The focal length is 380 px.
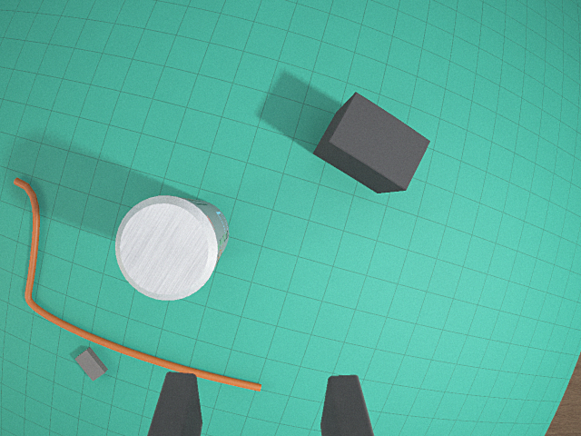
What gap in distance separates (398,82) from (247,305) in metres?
0.242

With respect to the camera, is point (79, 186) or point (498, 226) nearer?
point (79, 186)

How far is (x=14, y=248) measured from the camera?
0.290 m

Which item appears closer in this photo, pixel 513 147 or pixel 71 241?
pixel 71 241

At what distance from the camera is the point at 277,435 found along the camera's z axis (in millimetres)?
324

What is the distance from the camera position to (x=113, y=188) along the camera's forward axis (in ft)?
0.988

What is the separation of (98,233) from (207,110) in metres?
0.143

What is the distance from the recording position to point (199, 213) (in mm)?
182

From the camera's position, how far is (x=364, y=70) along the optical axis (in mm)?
323

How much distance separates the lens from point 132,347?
30.6cm

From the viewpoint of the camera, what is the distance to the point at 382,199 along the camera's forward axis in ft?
1.077

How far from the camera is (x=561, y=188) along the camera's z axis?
1.160ft

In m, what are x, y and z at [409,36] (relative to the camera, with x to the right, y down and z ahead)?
(0.117, -0.174, 0.328)

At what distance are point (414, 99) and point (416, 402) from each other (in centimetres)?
29.4

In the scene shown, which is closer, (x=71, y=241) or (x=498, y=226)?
(x=71, y=241)

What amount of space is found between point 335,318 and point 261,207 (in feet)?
0.381

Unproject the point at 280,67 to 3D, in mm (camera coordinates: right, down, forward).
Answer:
(-8, -131, 315)

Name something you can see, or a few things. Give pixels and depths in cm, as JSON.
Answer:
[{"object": "can", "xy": [171, 245], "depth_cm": 17.8}, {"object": "block", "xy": [91, 363], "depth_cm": 29.4}, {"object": "box", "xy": [372, 146], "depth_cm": 26.0}]
